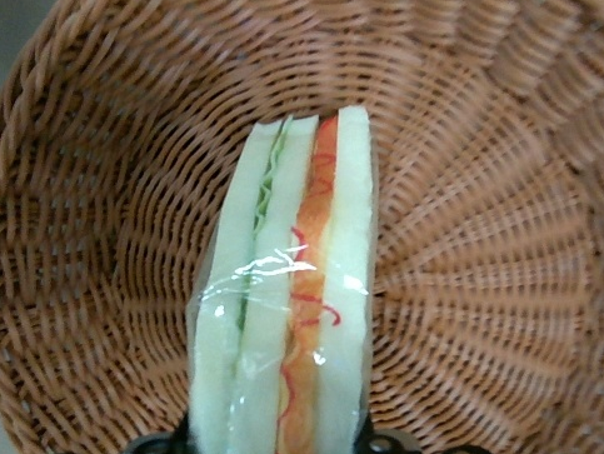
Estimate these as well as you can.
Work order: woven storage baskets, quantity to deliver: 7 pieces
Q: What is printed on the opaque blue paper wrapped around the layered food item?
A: The wrapping isn't opaque blue paper; it's clear, shiny plastic.
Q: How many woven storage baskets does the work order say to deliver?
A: 7 pieces
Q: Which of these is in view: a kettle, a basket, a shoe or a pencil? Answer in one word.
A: Basket
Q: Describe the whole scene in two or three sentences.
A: A sandwich in clear plastic wrap is held above or inside a round, woven brown wicker basket. It has pale bread-like layers with a thin green layer and an orange layer with red squiggles between them. Dark parts, probably of a gripper, show at the bottom edge of the photo.
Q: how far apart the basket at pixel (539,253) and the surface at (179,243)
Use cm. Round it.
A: 16 cm.
